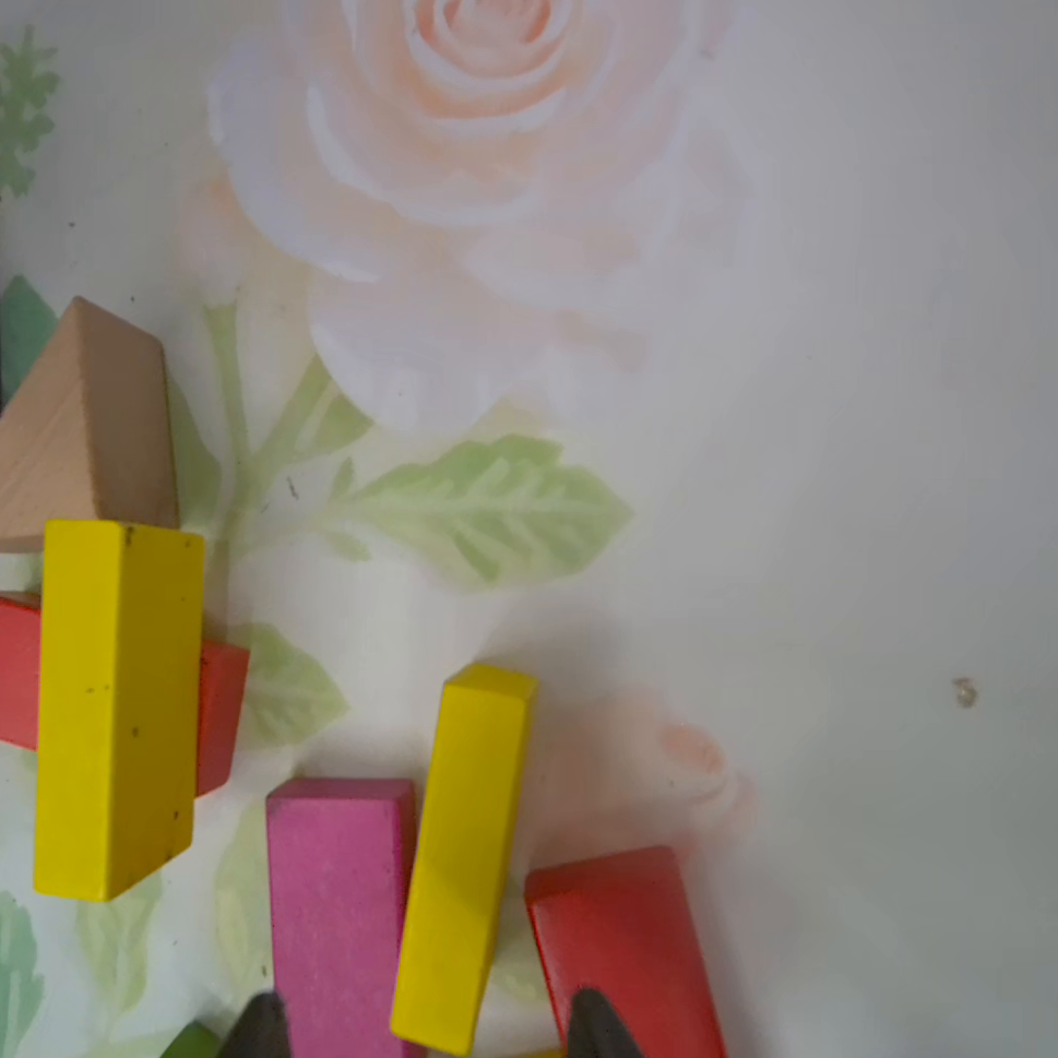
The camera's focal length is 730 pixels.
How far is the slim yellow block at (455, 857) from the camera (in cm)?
13.3
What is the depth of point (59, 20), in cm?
17.1
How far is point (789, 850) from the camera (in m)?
0.145
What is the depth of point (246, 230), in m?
0.163
